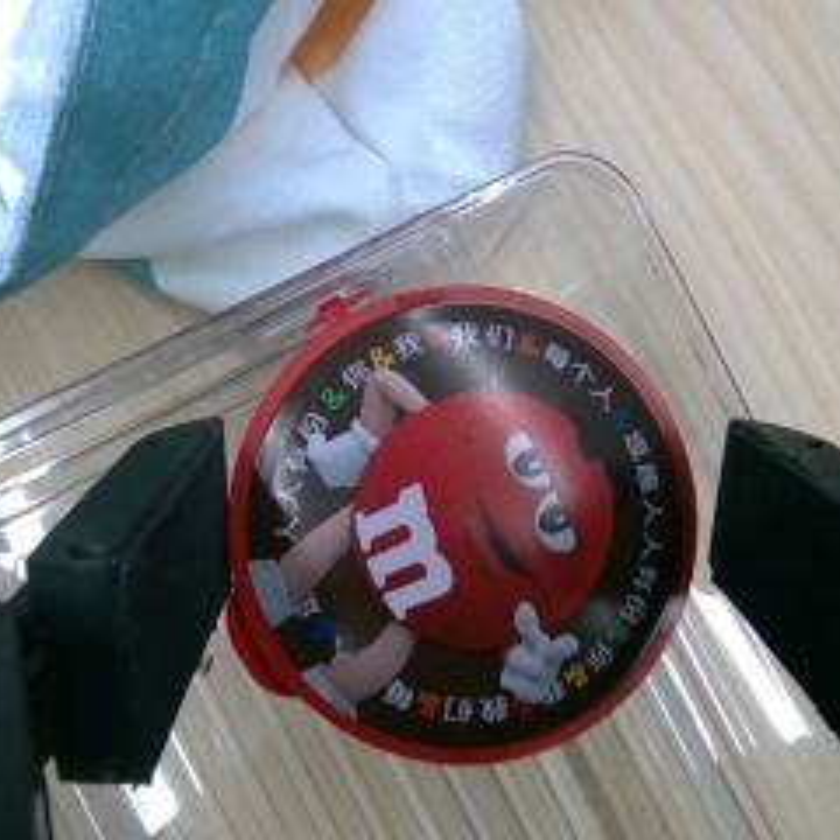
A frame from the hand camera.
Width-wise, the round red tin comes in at 5.2 cm.
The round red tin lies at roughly 8.4 cm from the camera.
